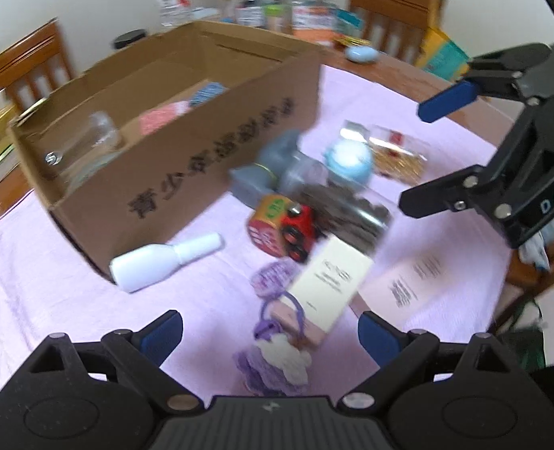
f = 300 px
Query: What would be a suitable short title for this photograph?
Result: Assorted Objects on a Tabletop
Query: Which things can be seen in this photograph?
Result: The photograph shows an open box, a cluster of small objects, a pale table covering, wooden chairs and black gripper parts.
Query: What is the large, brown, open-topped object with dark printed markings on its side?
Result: It is a cardboard box.
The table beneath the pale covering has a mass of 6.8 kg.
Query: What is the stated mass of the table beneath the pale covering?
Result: 6.8 kg
Query: Depth estimate for the point at (410, 283), please.
Result: 7.9 inches
